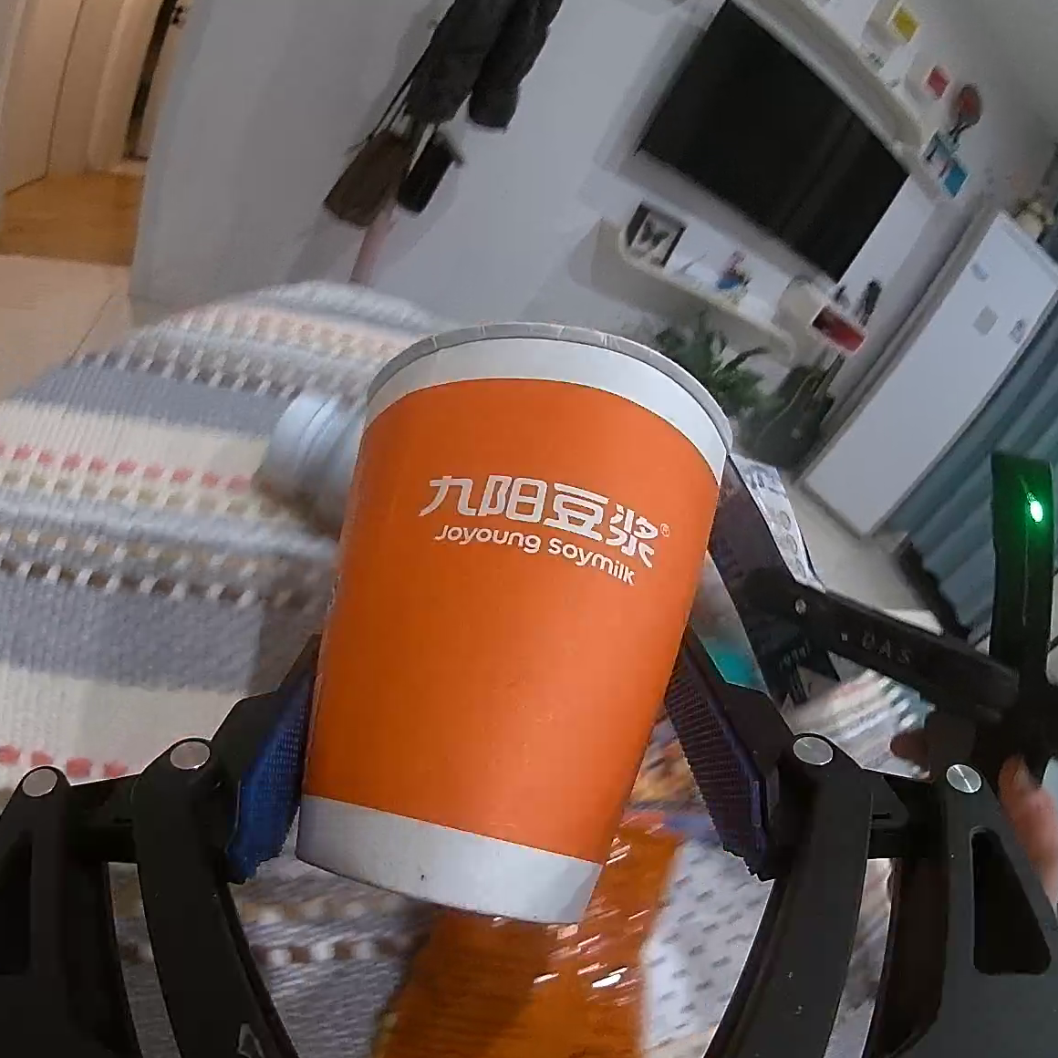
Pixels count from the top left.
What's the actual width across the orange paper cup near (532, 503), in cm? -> 6.2 centimeters wide.
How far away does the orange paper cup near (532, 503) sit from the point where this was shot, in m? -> The depth is 0.088 meters.
